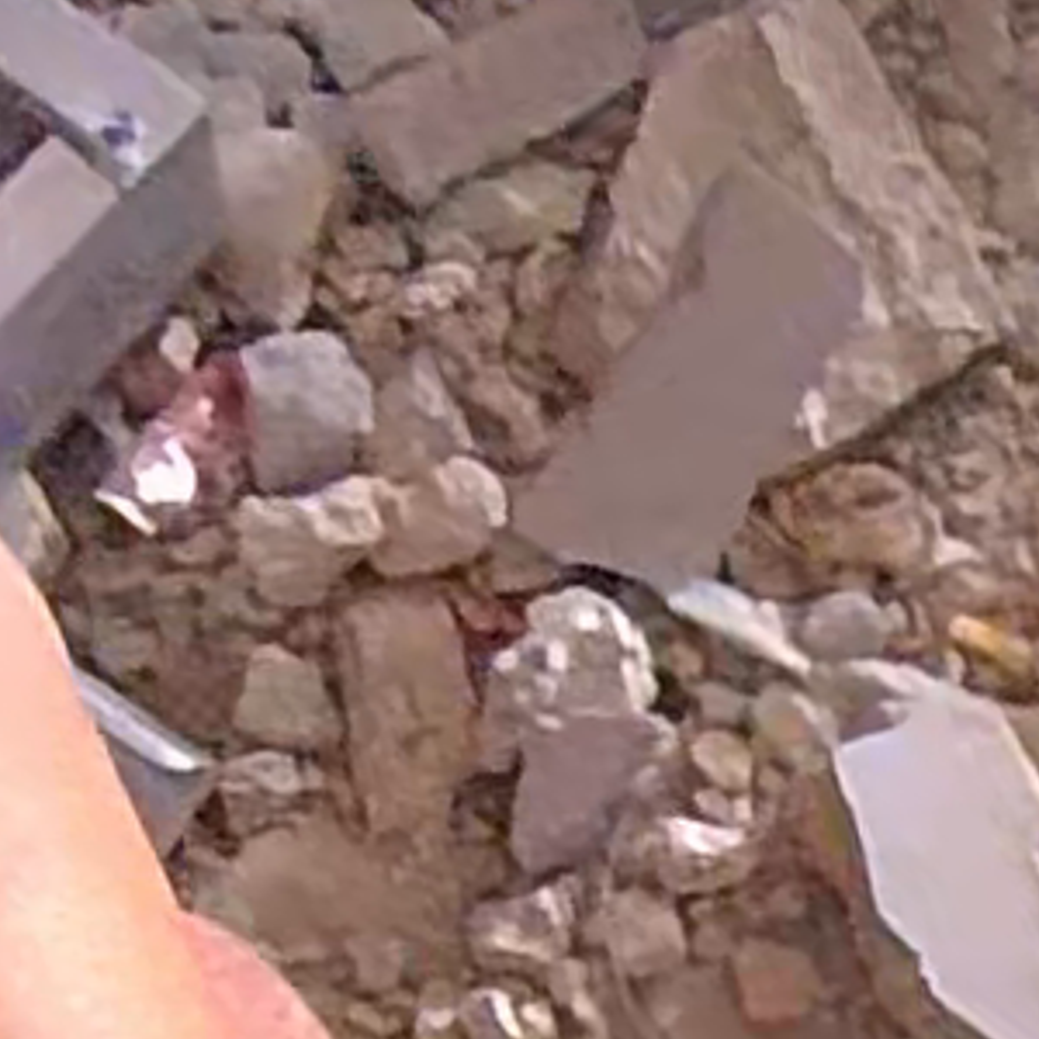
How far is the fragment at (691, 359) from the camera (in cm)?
70.9
